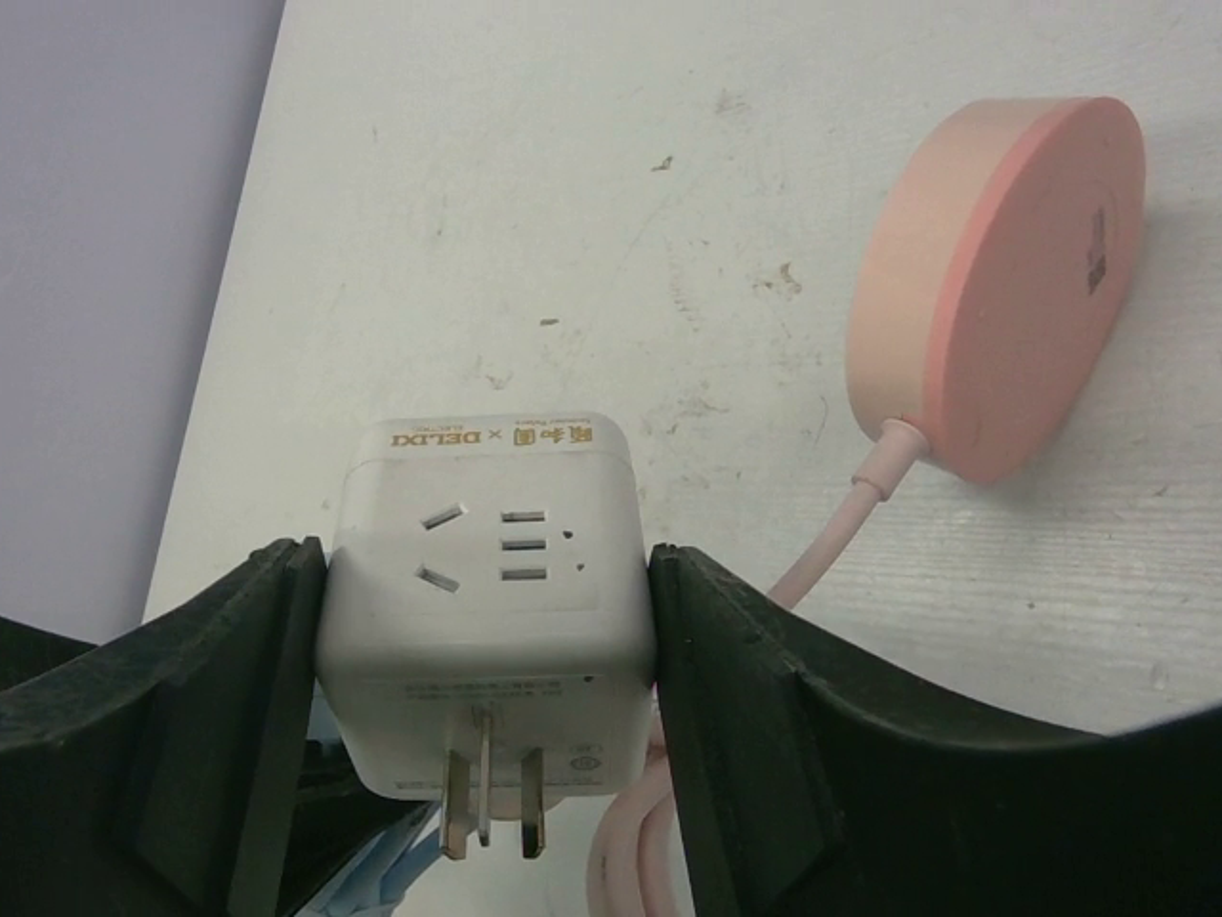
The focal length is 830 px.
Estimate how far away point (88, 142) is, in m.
0.66
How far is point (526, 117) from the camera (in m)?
0.47
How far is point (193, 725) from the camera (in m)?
0.09
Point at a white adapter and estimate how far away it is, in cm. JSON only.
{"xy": [485, 640], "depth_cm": 12.6}
